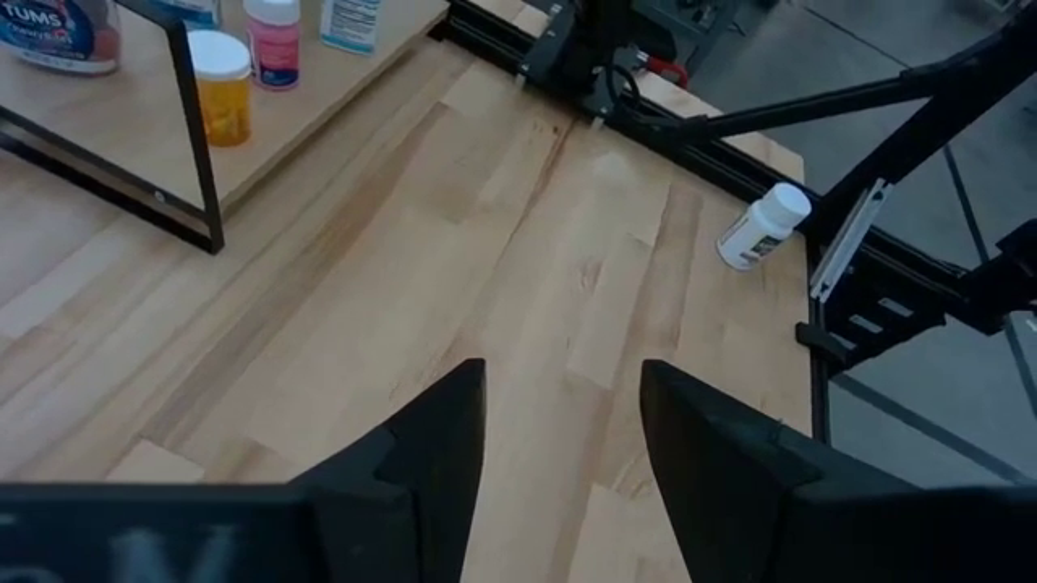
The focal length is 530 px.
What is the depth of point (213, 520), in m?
0.034
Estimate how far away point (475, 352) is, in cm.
41.4
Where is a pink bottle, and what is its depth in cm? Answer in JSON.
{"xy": [264, 34], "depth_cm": 39.3}
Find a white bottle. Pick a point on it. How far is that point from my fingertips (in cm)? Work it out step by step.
Where the fingertips would meet: pixel (570, 388), depth ≈ 11.0 cm
White bottle: pixel (780, 211), depth ≈ 52.7 cm
Forward = object depth - fingertip depth = 52.7 - 11.0 = 41.7 cm
Right of the fingertips ≈ 25.0 cm
Down from the fingertips ≈ -10.5 cm
Distance = √(forward² + right² + down²) = √(41.7² + 25.0² + (-10.5)²) = 49.7 cm
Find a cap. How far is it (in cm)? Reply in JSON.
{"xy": [221, 59], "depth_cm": 34.0}
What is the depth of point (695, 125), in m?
0.626
